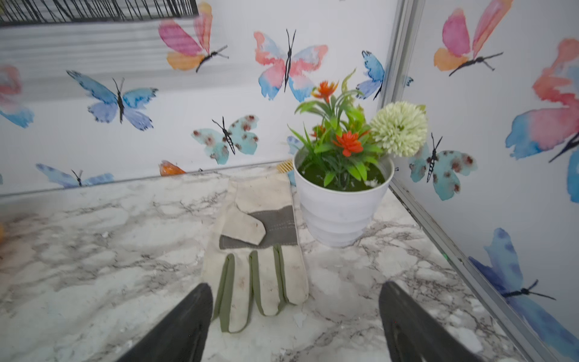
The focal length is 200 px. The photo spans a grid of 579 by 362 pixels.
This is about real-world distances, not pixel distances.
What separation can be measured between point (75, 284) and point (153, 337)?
0.342 meters

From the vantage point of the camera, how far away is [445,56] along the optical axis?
0.349 meters

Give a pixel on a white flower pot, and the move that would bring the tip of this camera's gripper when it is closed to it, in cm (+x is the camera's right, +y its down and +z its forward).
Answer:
(342, 213), offset (6.3, -1.2, 15.6)

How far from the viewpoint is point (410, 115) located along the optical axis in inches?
8.80

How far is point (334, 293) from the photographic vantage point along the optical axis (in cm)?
25.3

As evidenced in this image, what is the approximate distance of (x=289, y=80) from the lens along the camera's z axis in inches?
16.79

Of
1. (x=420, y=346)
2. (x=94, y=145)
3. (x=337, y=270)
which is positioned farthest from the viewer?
(x=94, y=145)

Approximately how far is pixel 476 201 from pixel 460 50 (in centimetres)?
22.8

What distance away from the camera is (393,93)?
45.9cm

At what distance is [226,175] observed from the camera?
1.508ft

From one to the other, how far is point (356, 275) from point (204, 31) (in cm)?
44.8

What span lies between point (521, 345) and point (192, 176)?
0.553 metres

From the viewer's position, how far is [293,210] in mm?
357

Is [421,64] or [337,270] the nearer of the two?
[337,270]

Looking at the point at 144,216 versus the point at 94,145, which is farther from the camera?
the point at 94,145

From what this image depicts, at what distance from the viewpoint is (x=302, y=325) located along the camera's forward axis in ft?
0.757

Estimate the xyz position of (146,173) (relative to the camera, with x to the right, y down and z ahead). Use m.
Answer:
(-0.349, -0.013, 0.488)

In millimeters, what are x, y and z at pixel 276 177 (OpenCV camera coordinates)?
(-31, -4, 426)
